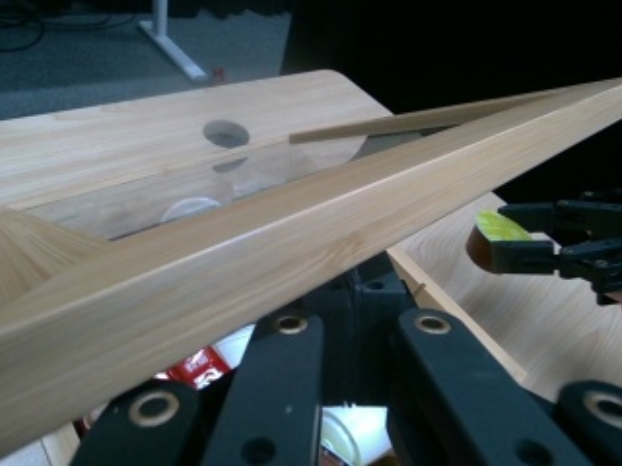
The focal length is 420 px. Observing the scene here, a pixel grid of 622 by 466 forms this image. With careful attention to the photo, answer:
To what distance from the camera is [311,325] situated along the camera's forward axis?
2.88 inches

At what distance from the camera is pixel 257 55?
83.37 inches

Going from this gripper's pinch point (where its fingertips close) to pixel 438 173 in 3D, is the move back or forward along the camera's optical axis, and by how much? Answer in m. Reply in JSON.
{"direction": "back", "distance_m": 0.020}

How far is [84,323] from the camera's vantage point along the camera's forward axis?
0.171 ft

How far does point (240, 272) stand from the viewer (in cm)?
6.6

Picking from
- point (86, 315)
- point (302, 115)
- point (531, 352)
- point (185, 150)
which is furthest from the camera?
point (302, 115)

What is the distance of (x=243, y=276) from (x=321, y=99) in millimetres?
528

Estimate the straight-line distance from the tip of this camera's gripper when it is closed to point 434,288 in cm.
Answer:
18.6

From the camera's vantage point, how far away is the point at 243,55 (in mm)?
2077

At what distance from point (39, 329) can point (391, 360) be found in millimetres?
57

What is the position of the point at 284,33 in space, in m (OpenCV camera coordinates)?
(-0.152, -1.146, 2.404)

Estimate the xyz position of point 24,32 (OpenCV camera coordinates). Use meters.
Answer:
(-1.193, -0.839, 1.681)

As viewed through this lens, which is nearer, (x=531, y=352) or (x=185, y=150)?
(x=531, y=352)

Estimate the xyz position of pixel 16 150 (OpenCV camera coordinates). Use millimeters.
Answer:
(-254, -71, 349)

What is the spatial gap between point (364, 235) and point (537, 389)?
33.6 cm

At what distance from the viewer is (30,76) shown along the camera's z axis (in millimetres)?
1493

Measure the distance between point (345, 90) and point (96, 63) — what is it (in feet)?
4.933

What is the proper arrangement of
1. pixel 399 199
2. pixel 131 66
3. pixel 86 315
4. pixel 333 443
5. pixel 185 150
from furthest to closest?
pixel 131 66
pixel 185 150
pixel 333 443
pixel 399 199
pixel 86 315

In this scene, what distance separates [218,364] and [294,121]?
367 millimetres

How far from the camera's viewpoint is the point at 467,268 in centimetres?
41.6

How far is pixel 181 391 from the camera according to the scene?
0.191ft

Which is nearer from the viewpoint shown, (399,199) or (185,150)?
(399,199)

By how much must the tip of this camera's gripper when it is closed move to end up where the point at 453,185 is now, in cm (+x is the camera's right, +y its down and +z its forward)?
(2.7, -1.7, -1.6)

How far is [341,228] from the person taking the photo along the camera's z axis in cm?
7.8

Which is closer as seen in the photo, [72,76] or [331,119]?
[331,119]

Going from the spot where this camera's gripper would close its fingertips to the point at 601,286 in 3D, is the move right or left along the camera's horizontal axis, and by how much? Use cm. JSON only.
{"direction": "right", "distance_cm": 17.1}

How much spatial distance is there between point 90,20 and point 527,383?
7.407ft
